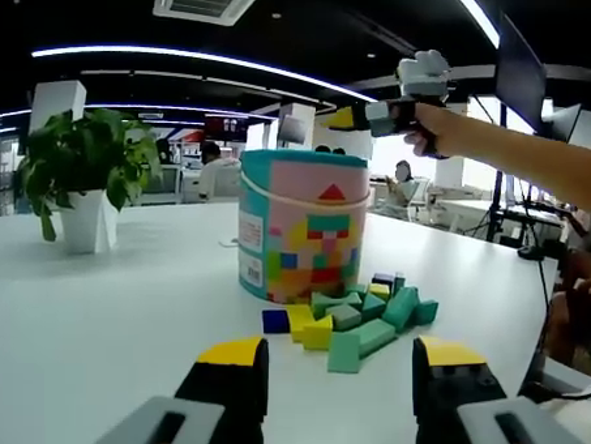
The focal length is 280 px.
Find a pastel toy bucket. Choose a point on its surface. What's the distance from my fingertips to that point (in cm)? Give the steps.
Where the fingertips would meet: pixel (329, 326), depth ≈ 12.4 cm
Pastel toy bucket: pixel (303, 223), depth ≈ 33.7 cm
Ahead = object depth - fingertip depth = 33.7 - 12.4 = 21.3 cm
Right of the fingertips ≈ -3.6 cm
Down from the fingertips ≈ -4.6 cm
Distance = √(ahead² + right² + down²) = √(21.3² + (-3.6)² + (-4.6)²) = 22.1 cm
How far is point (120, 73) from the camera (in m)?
3.504
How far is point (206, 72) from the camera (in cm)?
437.9
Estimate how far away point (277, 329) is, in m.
0.287
